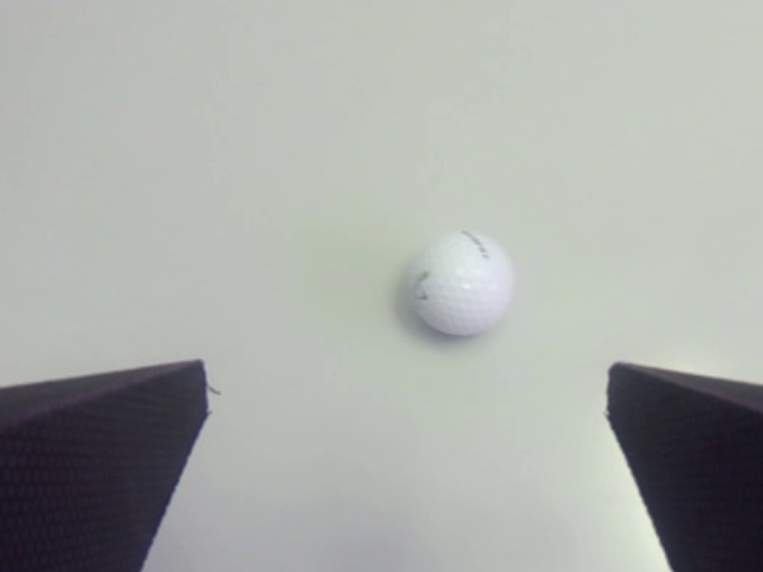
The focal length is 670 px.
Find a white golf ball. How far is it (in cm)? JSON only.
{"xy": [463, 279], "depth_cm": 25.4}
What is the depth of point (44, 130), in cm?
36.3
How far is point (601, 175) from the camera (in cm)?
31.3
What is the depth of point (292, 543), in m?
0.25
